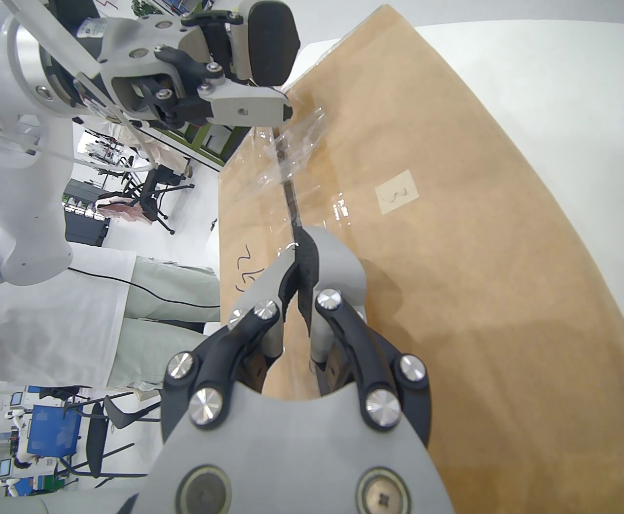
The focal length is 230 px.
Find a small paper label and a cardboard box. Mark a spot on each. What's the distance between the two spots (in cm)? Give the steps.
Small paper label: at (399, 190), depth ≈ 12.3 cm
Cardboard box: at (484, 283), depth ≈ 8.9 cm
Offset in the image plane ≈ 5.0 cm
Depth offset = 12.3 - 8.9 = 3.4 cm
Straight-line distance = √(offset in the image plane² + depth offset²) = √(5.0² + 3.4²) = 6.0 cm
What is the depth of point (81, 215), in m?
3.342
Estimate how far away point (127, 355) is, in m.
0.589
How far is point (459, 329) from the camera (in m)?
0.091
